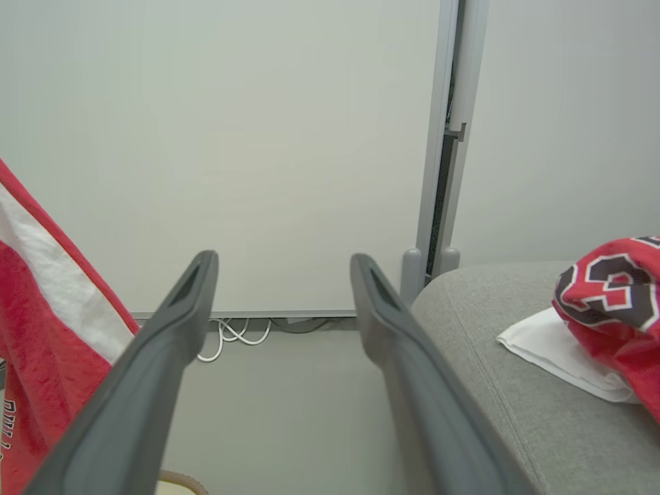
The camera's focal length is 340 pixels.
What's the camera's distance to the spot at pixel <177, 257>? It's 29.3 in away.
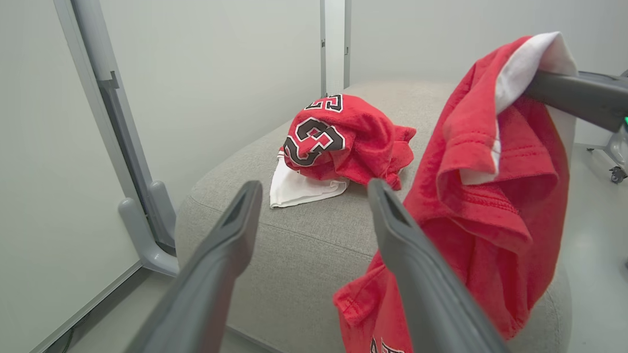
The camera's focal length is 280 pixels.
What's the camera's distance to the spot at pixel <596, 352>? It's 19.3 in away.
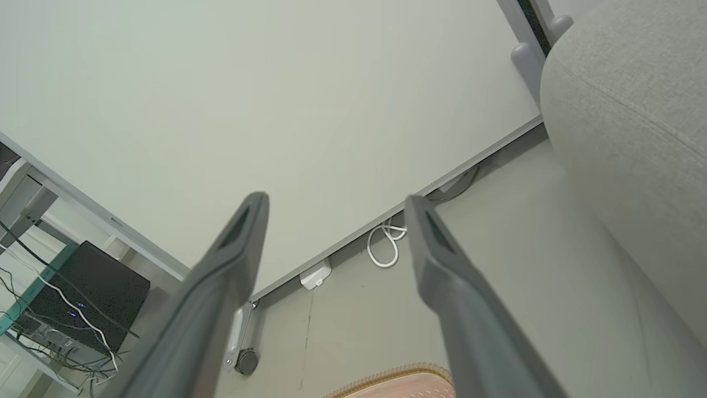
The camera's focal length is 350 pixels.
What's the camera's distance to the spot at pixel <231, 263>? It's 3.2 in away.
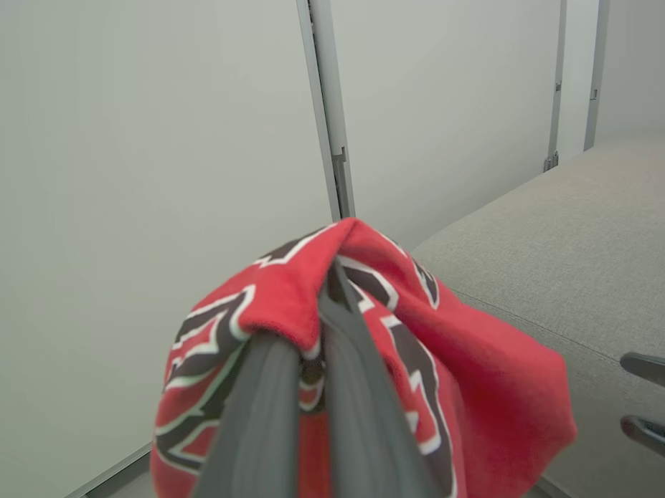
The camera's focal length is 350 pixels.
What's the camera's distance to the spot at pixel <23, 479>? It's 21.7 in away.
